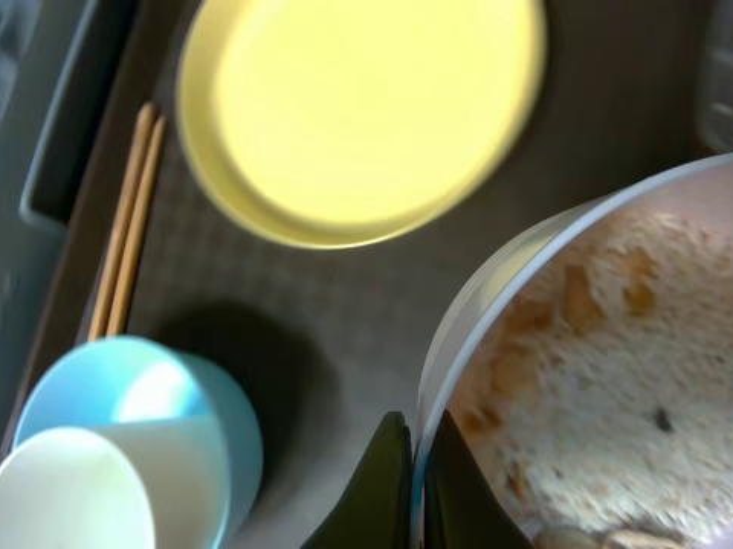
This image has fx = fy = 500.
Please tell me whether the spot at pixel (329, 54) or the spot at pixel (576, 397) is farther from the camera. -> The spot at pixel (329, 54).
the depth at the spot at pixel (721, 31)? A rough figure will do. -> 0.19 metres.
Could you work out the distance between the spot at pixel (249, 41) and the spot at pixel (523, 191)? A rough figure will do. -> 0.17 metres.
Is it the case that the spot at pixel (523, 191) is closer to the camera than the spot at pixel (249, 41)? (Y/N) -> Y.
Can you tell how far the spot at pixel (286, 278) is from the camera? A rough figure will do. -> 0.26 metres.
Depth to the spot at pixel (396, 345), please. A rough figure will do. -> 0.24 metres.
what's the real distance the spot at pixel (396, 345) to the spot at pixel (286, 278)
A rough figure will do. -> 0.07 metres.
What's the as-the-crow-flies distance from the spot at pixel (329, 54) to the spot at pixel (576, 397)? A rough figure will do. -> 0.21 metres.
